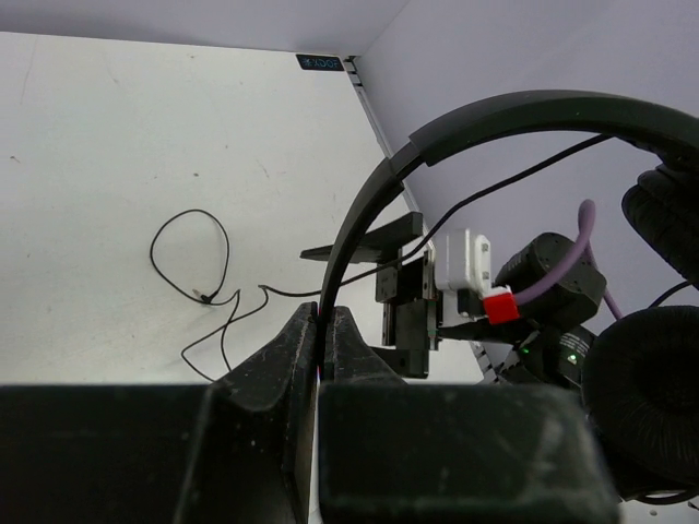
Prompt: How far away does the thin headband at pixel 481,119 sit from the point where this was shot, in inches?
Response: The depth is 4.1 in.

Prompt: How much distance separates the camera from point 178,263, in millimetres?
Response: 550 mm.

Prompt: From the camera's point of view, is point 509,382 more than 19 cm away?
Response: yep

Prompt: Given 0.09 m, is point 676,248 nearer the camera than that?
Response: nope

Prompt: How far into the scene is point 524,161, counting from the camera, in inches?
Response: Maybe 28.5 in.

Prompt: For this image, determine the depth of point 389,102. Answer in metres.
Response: Roughly 0.886 m.

